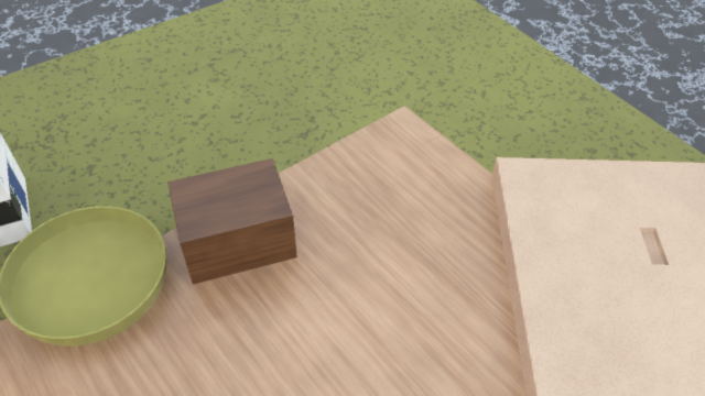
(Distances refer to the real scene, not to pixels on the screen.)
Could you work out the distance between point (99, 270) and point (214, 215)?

0.076m

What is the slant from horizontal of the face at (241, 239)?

90°

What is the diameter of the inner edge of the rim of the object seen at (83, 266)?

0.084m

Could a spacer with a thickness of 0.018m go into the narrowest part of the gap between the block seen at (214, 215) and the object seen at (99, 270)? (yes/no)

no

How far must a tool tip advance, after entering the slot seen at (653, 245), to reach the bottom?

0.004m

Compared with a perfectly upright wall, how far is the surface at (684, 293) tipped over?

90°

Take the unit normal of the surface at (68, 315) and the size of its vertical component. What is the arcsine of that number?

90°

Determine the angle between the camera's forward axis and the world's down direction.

42°

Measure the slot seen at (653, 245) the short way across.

0.009m

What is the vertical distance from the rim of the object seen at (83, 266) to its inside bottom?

0.010m

